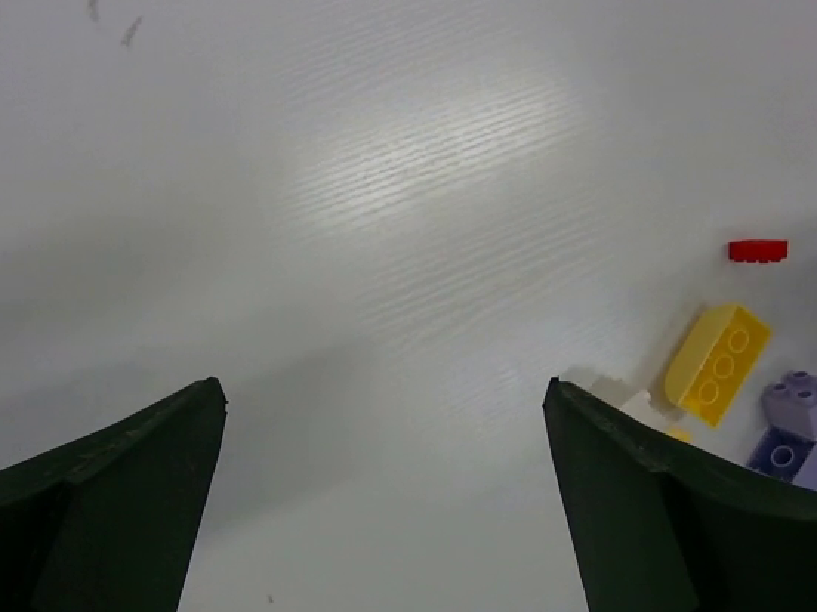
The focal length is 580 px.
required jaw opening for the yellow brick located at x=725, y=340 = 0.037 m
the yellow brick located at x=725, y=340 size along longest axis = 0.061 m
distance the purple brick located at x=805, y=404 to the yellow brick located at x=725, y=340 = 0.066 m
camera range to the yellow brick located at x=725, y=340 = 0.306 m
